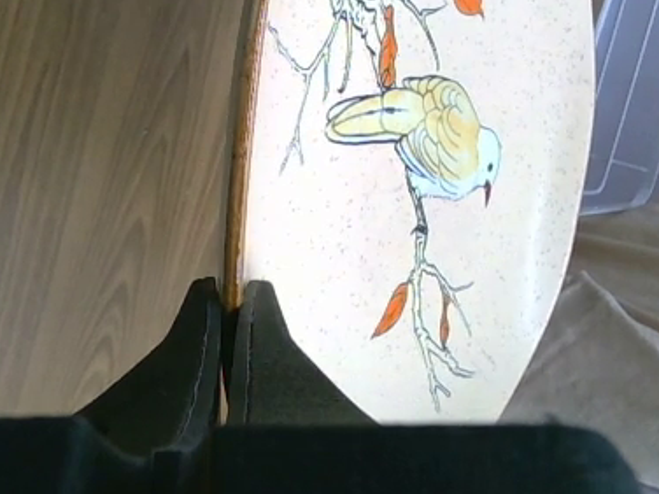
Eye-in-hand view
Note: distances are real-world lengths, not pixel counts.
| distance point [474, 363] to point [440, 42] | 11.1cm |
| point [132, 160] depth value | 33.7cm |
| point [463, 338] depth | 24.2cm |
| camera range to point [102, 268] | 34.6cm |
